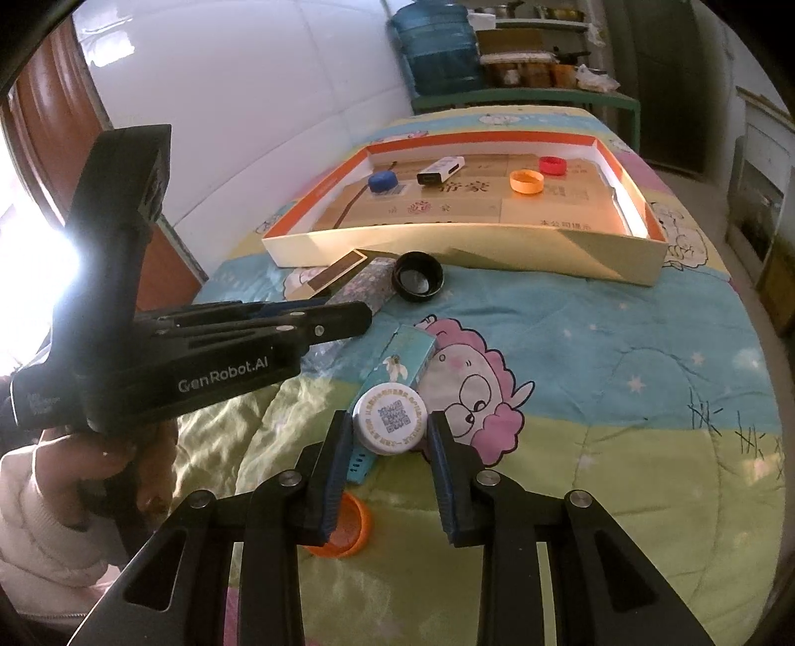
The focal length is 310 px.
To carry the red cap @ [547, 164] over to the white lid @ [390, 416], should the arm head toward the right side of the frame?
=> no
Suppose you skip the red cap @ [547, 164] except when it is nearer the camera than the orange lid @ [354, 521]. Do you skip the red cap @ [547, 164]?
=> yes
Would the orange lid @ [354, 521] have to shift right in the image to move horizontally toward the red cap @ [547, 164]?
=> yes
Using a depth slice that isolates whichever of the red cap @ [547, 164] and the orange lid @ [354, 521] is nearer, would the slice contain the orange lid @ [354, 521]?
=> yes
